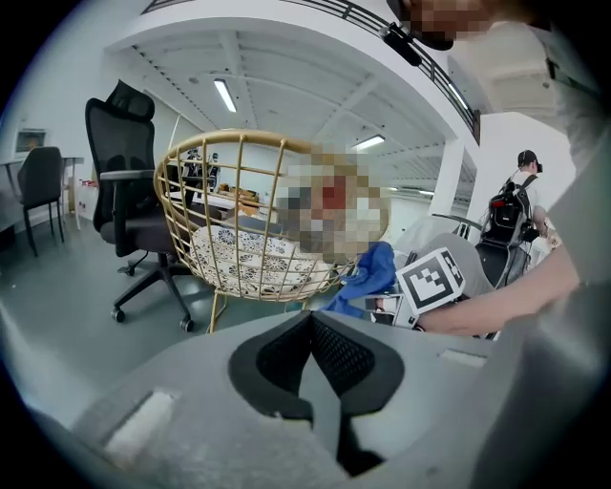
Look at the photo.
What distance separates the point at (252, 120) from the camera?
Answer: Looks like 316 centimetres.
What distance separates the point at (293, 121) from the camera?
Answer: Looks like 303 centimetres.
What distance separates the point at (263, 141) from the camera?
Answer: Looks like 11 centimetres.
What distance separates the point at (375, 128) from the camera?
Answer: Looks like 211 centimetres.
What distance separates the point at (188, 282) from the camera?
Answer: Looks like 82 centimetres.
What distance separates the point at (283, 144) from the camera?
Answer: Looks like 11 centimetres.
